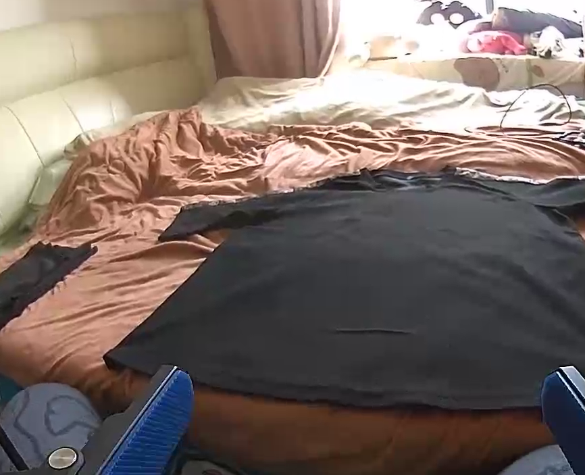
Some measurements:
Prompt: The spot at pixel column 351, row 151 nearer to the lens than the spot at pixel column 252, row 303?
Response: No

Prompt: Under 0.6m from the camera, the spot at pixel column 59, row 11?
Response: No

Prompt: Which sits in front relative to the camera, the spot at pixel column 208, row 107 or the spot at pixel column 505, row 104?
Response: The spot at pixel column 505, row 104

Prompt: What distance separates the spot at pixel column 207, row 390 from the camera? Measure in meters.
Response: 0.399m

